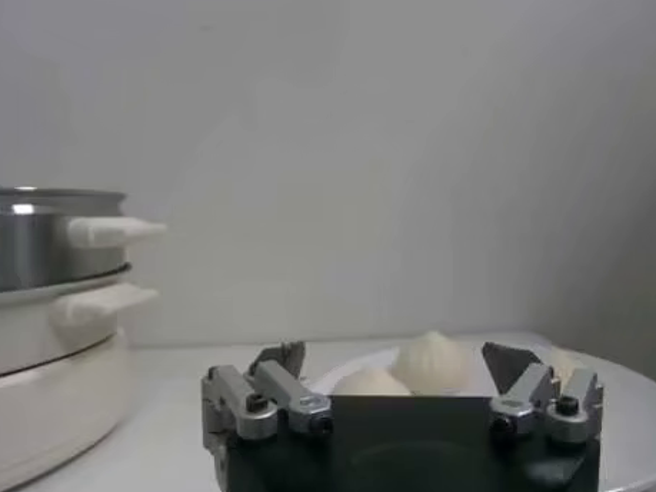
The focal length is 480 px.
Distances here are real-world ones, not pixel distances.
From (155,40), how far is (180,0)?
0.067 metres

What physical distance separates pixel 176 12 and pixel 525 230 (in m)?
0.612

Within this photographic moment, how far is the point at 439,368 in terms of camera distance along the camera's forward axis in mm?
460

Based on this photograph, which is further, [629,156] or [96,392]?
[629,156]

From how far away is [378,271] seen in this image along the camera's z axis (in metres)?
0.732

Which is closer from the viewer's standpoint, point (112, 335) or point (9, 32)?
point (112, 335)

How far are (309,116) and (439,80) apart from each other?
0.204 meters

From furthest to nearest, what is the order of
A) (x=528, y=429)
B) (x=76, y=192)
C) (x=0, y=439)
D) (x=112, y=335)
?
(x=112, y=335) > (x=76, y=192) > (x=0, y=439) > (x=528, y=429)

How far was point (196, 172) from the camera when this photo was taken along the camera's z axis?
0.718 metres

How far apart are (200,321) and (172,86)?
1.137ft

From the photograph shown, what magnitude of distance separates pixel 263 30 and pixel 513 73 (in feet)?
1.245

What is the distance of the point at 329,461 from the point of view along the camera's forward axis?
133 millimetres

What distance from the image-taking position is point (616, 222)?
73.1cm

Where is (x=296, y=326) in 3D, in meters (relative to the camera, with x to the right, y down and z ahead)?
(-0.046, 0.124, 0.739)

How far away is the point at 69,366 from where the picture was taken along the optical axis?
0.395m

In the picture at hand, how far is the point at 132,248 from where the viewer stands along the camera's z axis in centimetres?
72.9

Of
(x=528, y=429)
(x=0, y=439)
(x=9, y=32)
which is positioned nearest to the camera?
(x=528, y=429)

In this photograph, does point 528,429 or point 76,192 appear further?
point 76,192

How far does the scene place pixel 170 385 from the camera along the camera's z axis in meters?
0.524

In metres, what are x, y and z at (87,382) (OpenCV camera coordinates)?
(-0.197, 0.113, 0.410)

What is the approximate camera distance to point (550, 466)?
0.128 metres

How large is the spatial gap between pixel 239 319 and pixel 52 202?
0.396 metres

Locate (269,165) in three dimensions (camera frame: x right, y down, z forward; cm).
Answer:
(-8.5, -12.0, 71.7)
